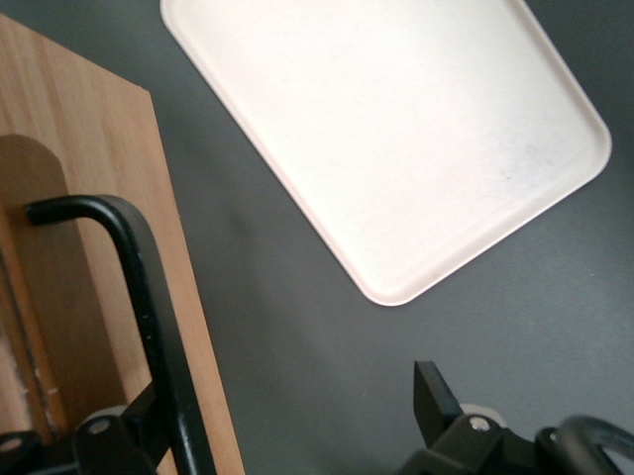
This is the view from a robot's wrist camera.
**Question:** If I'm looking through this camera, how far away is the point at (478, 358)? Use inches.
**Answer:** The point at (478, 358) sits about 16 inches away.

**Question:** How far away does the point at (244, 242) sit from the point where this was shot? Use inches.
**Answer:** 16 inches from the camera.

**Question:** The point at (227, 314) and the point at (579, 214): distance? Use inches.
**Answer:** My estimate is 14 inches.

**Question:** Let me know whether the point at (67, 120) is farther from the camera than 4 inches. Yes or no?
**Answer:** yes

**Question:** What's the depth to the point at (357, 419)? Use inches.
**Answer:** About 16 inches.

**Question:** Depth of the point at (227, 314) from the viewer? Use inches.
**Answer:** Roughly 16 inches from the viewpoint.

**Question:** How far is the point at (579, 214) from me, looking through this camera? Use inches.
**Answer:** 14 inches.

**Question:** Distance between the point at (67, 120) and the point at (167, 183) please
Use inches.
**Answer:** Looks like 3 inches.

